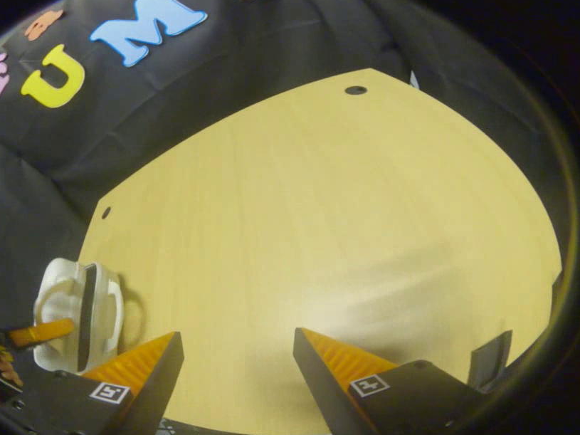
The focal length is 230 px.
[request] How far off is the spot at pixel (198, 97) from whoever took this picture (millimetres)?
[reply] Approximately 594 millimetres
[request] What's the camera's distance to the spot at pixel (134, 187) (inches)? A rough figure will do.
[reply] Approximately 24 inches
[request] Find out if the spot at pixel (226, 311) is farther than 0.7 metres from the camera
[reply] No
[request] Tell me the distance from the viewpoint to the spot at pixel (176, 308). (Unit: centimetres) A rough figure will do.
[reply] Approximately 32 centimetres
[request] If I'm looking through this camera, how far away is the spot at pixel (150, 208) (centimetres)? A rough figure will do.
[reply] Approximately 50 centimetres
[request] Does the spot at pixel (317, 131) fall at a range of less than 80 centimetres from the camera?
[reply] Yes
